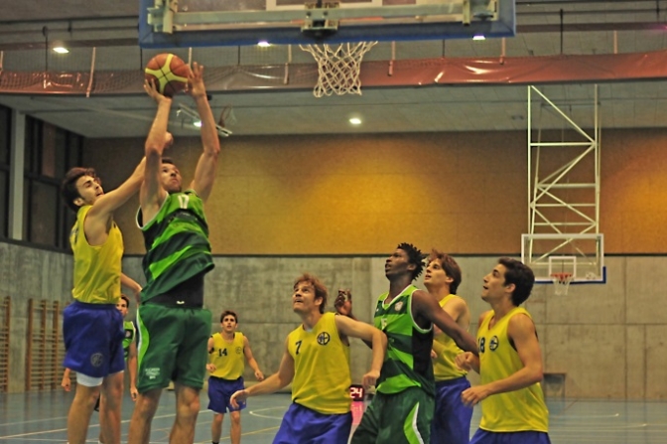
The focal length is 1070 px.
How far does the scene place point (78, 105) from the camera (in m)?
25.8

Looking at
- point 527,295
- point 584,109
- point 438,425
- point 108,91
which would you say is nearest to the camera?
point 527,295

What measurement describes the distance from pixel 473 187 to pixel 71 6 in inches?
478

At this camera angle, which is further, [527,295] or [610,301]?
[610,301]

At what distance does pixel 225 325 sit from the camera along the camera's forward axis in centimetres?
1516

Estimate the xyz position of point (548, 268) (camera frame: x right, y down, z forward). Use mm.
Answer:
(5029, 1092, 25156)

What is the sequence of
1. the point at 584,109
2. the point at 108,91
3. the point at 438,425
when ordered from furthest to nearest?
1. the point at 584,109
2. the point at 108,91
3. the point at 438,425

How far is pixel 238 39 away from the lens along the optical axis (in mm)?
8562

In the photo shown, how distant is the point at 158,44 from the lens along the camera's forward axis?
8547mm

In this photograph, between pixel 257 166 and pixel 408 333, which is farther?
pixel 257 166

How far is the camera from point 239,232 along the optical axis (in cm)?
2941

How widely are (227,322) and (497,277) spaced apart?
343 inches

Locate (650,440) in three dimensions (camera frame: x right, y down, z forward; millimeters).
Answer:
(4469, 3077, 15148)

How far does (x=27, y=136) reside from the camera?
27391mm

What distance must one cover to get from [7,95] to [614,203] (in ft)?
49.5

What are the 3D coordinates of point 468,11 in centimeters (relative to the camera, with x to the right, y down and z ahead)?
(105, -163, 830)

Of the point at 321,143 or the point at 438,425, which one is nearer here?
the point at 438,425

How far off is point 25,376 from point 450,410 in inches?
778

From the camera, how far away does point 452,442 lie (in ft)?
27.0

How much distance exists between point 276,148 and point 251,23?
2085 cm

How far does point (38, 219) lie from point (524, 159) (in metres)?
12.8

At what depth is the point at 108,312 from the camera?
8102 mm

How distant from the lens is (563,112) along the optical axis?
2556 centimetres
